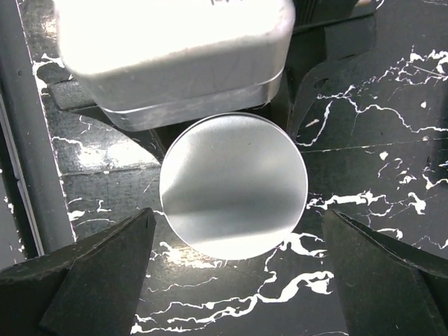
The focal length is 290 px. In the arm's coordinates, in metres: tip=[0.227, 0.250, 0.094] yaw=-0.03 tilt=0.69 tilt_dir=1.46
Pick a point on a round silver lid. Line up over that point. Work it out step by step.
Round silver lid: at (234, 183)
Spot straight below the gripper: (236, 207)
Offset right in the picture ≈ -0.001 m
Offset up in the picture ≈ 0.014 m
Picture right, in the arm's axes = (cos(yaw), sin(yaw)) = (cos(-0.03), sin(-0.03)) = (1.000, -0.030)
Picture up, in the arm's axes = (-sin(yaw), cos(yaw)) = (0.030, 1.000)
Move = offset right × picture right + offset up × picture up = -0.001 × (1.000, -0.030) + 0.014 × (0.030, 1.000) = (-0.001, 0.014) m
Goal = tip + move = (0.227, 0.250) + (-0.001, 0.014) = (0.226, 0.264) m
Distance to move = √((-0.001)² + 0.014²) = 0.014 m
Lined up to begin with (within 0.02 m)? 0.014 < 0.02, so yes
